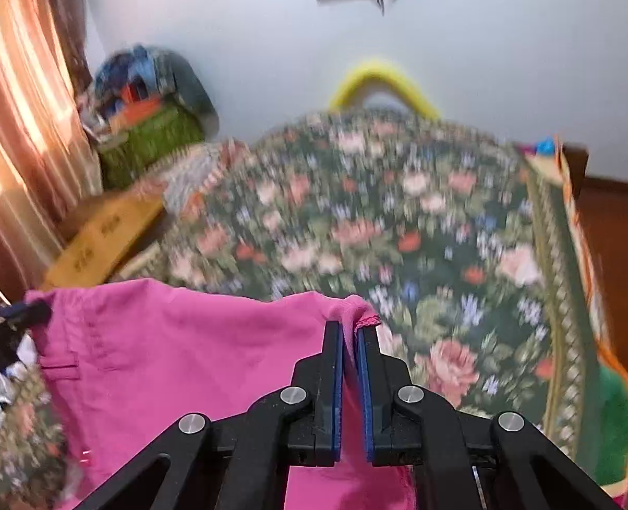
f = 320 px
Check which of pixel (194, 43) and pixel (78, 243) is farther from the camera.
=> pixel (194, 43)
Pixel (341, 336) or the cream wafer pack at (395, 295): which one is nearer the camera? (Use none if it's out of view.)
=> none
Depth of the dark floral cover at (407, 232) from the viewer? Round it. Say it as you would aloud. (Use none if it's out of view.)
=> thirty-nine centimetres
